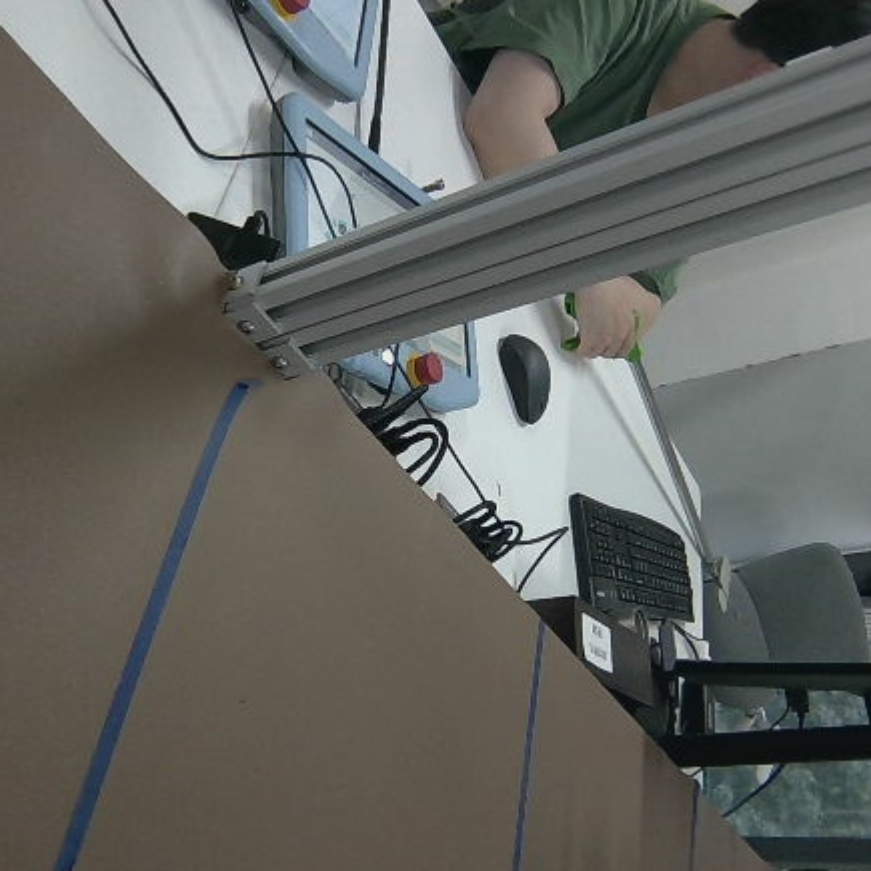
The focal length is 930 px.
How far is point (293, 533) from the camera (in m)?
0.544
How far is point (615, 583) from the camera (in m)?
1.215
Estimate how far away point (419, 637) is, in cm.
63.8
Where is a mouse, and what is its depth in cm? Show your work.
Position in the image: (525, 365)
Endpoints: (516, 335), (540, 415)
Apparent span = √((540 − 516)² + (415 − 335)²) = 84 px
True span ≈ 10.1 cm
Depth = focal length × true span / apparent span = 930 × 10.1 / 84 = 111.8 cm
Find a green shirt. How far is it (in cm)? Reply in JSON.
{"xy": [609, 25], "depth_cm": 116.9}
